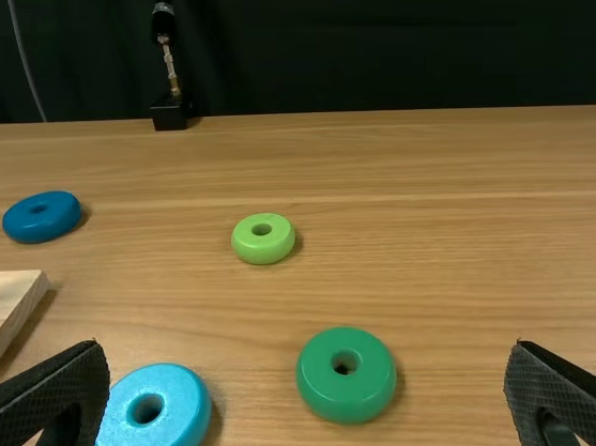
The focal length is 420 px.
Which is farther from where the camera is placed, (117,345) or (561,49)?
(561,49)

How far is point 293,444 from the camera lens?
226mm

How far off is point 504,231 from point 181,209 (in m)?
0.30

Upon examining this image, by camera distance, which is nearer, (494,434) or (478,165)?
(494,434)

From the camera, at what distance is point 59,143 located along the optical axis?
22.46 inches

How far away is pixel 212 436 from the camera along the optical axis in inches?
9.13

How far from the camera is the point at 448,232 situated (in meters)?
0.36

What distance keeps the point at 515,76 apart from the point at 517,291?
469 millimetres

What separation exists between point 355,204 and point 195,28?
0.44 meters

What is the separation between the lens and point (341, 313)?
29.7 centimetres

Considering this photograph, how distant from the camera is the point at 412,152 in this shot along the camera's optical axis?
19.17 inches

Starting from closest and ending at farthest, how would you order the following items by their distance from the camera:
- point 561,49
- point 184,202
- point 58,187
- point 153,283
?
point 153,283 → point 184,202 → point 58,187 → point 561,49

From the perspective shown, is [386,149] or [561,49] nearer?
[386,149]

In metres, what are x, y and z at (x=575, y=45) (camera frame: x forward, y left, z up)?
(0.600, -0.414, 0.265)

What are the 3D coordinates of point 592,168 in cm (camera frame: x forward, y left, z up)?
(43.5, -31.6, 5.9)

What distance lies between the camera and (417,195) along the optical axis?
413mm

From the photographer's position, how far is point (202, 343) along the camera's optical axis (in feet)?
0.93

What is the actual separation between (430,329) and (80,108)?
70.4 centimetres

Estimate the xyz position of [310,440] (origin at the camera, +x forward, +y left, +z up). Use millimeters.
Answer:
(227, -7, -118)

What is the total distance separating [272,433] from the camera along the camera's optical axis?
0.23 metres

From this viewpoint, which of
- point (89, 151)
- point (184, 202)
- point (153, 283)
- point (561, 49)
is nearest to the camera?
point (153, 283)

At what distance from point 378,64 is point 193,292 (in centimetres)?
49.3

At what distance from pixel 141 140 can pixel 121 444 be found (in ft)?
1.42
